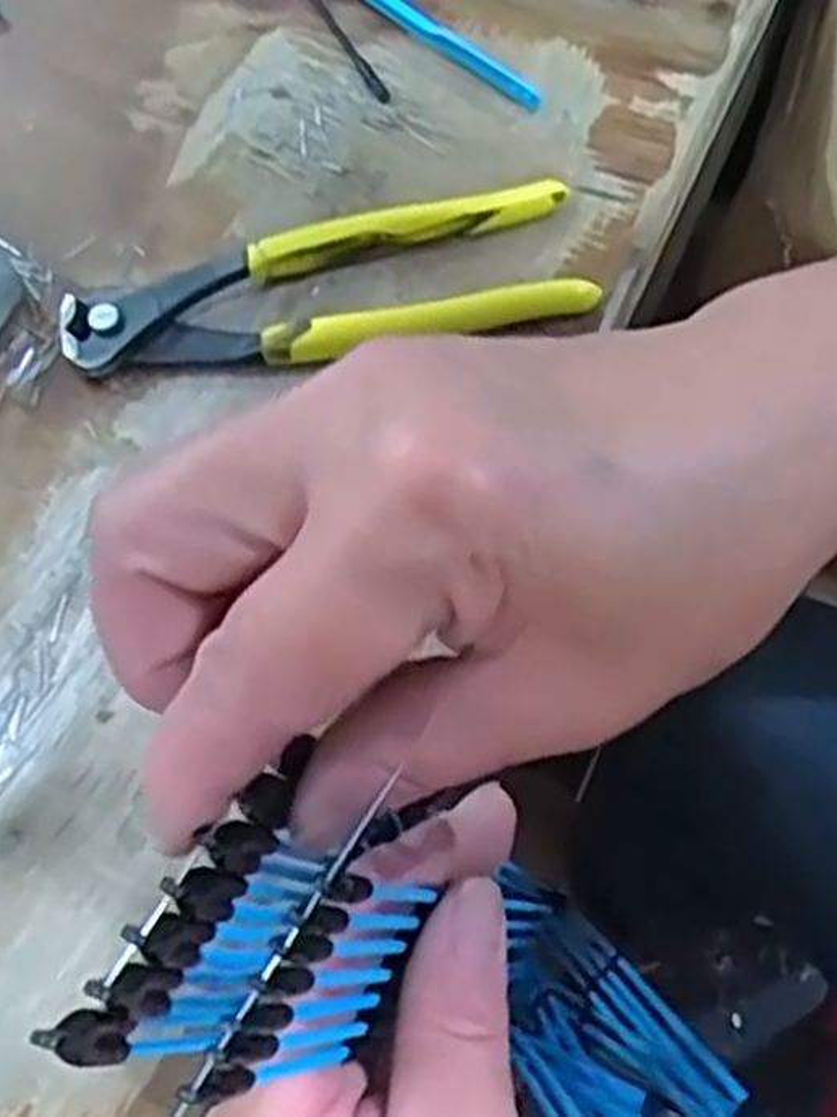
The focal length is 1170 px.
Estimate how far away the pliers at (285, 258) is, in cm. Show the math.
Opposite edges: (79, 371), (584, 278)
Physical size across the line of sight: about 16.4 cm
Size in pixels = sqrt((584 - 79)^2 + (371 - 278)^2) = 513 px
Distance = focal length * physical size / size in pixels = 1170 * 16.4 / 513 = 37.4 cm
